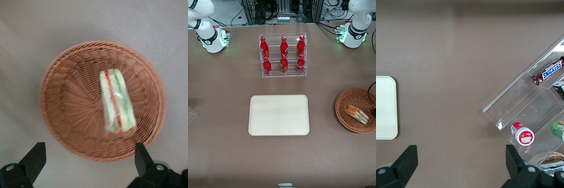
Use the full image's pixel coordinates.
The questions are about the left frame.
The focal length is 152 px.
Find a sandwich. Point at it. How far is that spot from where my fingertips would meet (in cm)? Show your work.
Where the fingertips would meet: at (91, 144), depth ≈ 16.3 cm
Sandwich: at (117, 100), depth ≈ 30.1 cm
Ahead = object depth - fingertip depth = 30.1 - 16.3 = 13.8 cm
Right of the fingertips ≈ 4.1 cm
Down from the fingertips ≈ -4.4 cm
Straight-line distance = sqrt(ahead^2 + right^2 + down^2) = sqrt(13.8^2 + 4.1^2 + (-4.4)^2) = 15.1 cm
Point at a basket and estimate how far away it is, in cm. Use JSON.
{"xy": [63, 98], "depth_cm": 39.9}
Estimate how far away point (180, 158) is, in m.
0.41
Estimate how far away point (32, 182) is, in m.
0.12
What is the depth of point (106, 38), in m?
0.35
